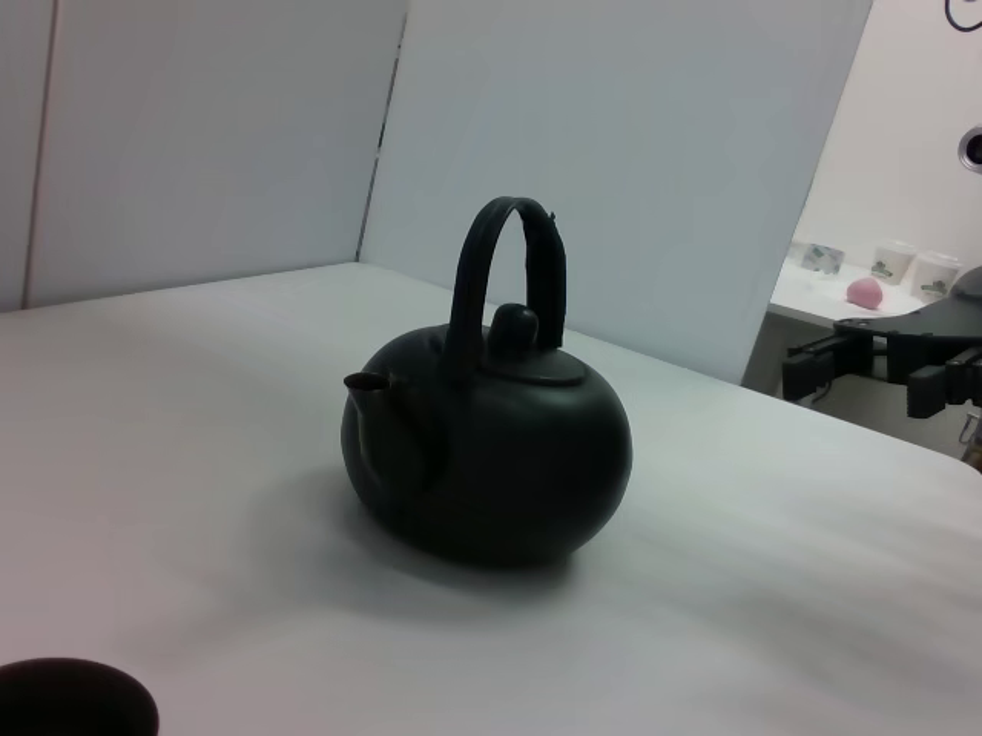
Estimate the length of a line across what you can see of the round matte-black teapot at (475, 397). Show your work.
Actual size ≈ 11.2 cm
Edge pixels: (342, 446), (577, 360)
Size in the image = √((577 − 342)² + (446 − 360)²) = 250 px
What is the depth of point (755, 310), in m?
0.83
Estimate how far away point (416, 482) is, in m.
0.37
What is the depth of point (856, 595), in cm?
47.7
